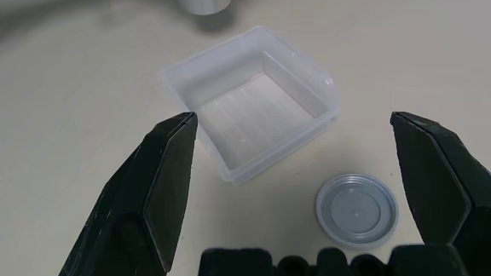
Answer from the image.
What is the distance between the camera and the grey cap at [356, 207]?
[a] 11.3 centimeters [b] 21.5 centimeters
[b] 21.5 centimeters
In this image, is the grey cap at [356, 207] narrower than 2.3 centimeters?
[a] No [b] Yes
[a] No
